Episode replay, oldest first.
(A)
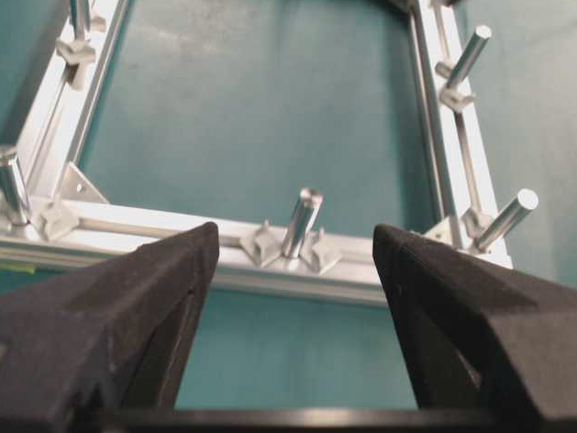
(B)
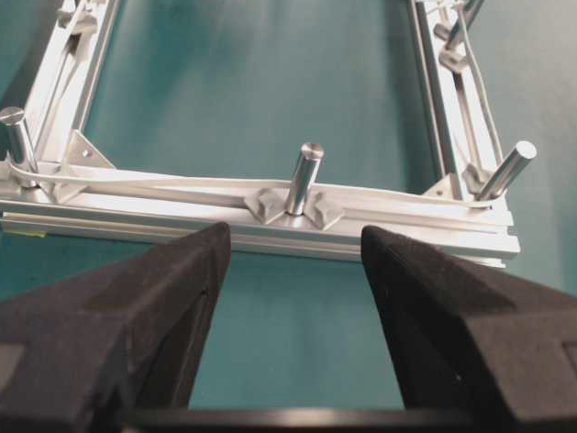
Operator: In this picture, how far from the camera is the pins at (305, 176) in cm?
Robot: 30.8 cm
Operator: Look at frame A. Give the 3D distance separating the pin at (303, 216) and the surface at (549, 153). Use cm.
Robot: 27.1 cm
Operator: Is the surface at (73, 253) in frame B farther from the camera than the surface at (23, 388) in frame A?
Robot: yes
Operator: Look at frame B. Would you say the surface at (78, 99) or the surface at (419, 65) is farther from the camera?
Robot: the surface at (419, 65)
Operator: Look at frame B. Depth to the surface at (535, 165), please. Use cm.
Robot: 43.7 cm
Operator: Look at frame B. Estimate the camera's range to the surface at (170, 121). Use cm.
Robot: 39.4 cm
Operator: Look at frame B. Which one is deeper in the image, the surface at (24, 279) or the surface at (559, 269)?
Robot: the surface at (559, 269)
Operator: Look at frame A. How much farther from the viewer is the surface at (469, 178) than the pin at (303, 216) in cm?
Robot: 10.3 cm
